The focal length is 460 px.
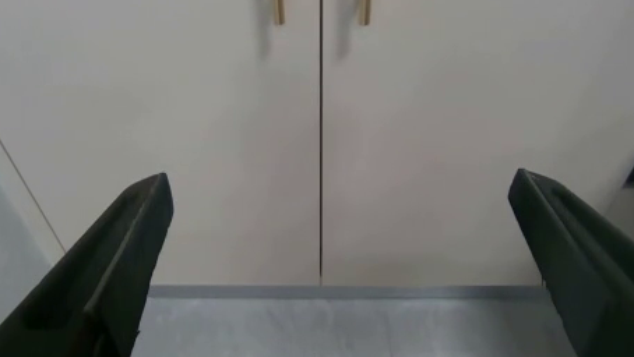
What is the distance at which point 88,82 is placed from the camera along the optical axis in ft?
1.742

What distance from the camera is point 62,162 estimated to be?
60.5cm

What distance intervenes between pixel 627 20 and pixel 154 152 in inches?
22.42

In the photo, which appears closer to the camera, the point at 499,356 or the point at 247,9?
the point at 247,9

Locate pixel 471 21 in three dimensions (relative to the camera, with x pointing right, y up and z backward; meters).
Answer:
(0.162, 0.165, -0.492)

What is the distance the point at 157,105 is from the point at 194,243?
0.840 feet

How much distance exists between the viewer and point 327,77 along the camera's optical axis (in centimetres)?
53.3

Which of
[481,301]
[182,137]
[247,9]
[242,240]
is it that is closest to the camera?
[247,9]

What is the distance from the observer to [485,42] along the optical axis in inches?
19.97

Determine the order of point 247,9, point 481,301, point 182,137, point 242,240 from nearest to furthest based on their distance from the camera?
point 247,9 → point 182,137 → point 242,240 → point 481,301

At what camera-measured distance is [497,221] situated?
0.699 metres

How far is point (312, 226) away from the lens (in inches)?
27.64

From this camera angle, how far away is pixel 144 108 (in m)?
0.555

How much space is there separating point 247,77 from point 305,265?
1.179 feet

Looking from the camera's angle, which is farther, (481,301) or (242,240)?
(481,301)

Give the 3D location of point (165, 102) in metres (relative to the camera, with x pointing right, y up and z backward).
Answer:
(-0.183, 0.091, -0.551)

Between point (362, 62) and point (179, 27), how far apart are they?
0.202 m

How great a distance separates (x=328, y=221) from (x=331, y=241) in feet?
0.165

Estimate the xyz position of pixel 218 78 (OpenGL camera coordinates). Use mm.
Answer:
(-114, 114, -532)

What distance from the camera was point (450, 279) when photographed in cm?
80.0

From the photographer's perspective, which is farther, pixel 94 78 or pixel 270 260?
pixel 270 260

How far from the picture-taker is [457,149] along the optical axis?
0.604m

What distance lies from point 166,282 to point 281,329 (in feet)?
0.794
